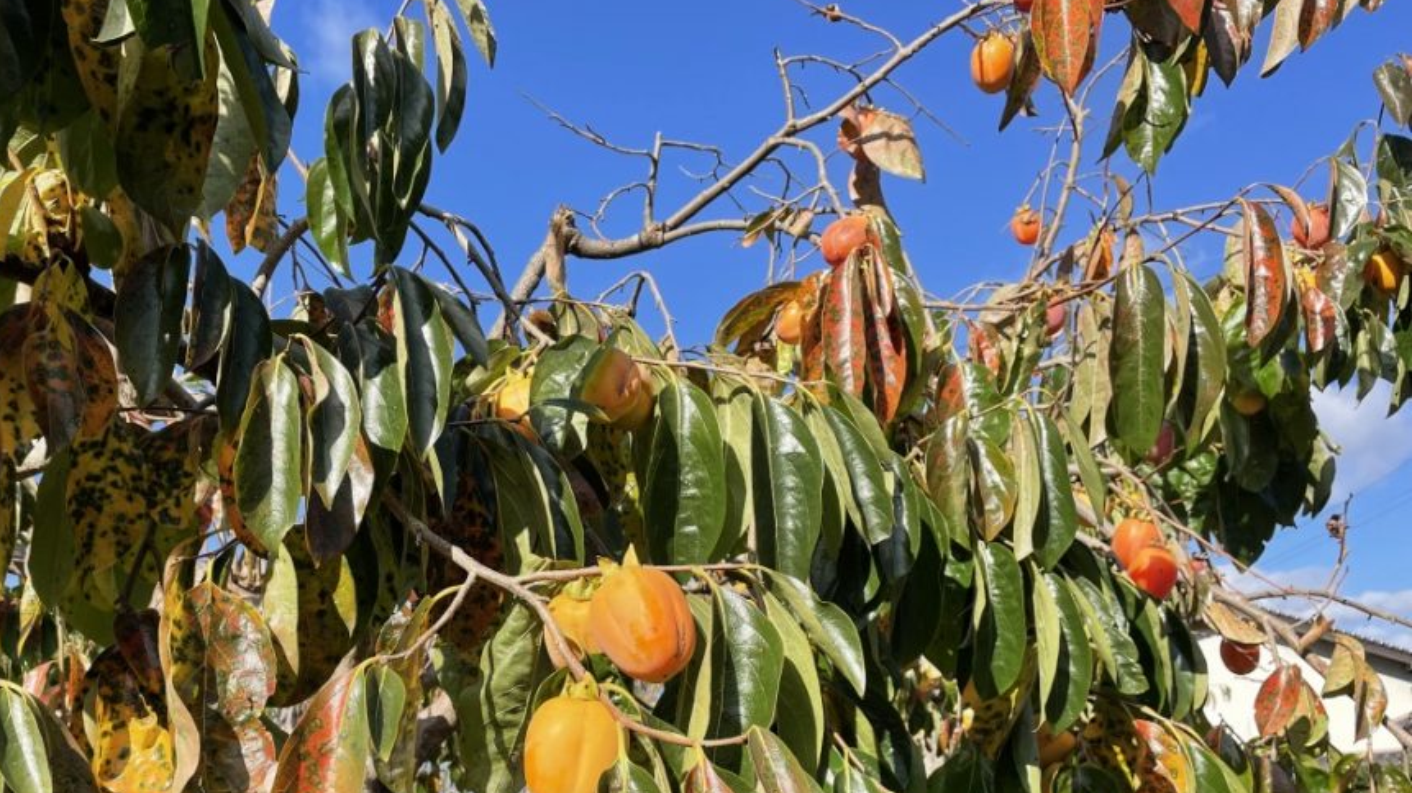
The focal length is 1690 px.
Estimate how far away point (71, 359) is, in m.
1.08
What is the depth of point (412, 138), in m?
1.22
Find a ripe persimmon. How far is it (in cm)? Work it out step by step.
Location: (642, 623)
Endpoints: (612, 569), (673, 675)
Size in the image = sqrt((673 - 612)^2 + (675 - 569)^2) = 122 px
Physical size ≈ 6.8 cm
Distance from the camera = focal length * physical size / size in the image = 1690 * 6.8 / 122 = 94.2 cm
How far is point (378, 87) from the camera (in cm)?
121.9
